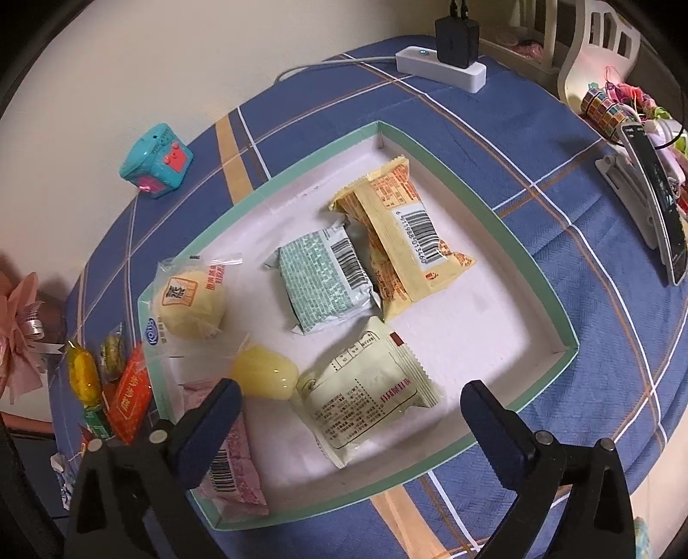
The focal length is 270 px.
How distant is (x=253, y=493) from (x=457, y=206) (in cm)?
24.7

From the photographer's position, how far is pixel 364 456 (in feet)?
0.496

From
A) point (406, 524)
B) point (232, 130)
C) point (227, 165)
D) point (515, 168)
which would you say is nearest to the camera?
point (406, 524)

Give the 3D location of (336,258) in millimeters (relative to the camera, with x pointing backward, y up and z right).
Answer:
(-161, 27, -7)

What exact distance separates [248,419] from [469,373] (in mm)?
161

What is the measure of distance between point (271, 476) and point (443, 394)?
0.138m

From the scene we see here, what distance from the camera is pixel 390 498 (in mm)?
139

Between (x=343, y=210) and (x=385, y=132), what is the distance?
91 mm

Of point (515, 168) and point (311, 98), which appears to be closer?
point (515, 168)

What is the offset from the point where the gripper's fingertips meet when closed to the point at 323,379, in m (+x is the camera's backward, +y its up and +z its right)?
(-0.024, -0.009, -0.016)

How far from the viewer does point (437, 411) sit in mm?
149

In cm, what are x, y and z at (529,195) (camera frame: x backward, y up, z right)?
(-16.8, 8.9, 15.1)

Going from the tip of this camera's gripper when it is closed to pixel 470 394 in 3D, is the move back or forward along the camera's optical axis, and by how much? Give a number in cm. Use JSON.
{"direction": "back", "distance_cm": 3.7}

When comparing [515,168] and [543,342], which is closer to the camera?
[543,342]

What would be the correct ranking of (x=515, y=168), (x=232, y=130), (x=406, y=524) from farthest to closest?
(x=232, y=130) → (x=515, y=168) → (x=406, y=524)

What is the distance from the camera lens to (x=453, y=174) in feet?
0.512

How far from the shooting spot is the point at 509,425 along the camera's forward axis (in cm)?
6.7

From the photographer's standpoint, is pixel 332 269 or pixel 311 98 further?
pixel 311 98

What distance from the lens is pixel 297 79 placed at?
0.297 metres

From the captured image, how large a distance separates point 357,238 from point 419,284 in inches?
1.93

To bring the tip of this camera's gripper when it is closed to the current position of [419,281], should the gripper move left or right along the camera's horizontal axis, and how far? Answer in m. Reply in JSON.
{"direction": "right", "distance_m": 0.039}

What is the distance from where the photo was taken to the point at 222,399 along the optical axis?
0.086 metres

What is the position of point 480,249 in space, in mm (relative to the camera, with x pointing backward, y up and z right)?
(-166, 37, 93)

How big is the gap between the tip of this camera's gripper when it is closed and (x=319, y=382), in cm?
3.3

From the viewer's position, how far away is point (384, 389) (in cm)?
14.1

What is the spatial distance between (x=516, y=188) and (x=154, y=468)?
0.885 feet

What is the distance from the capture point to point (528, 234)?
6.37 inches
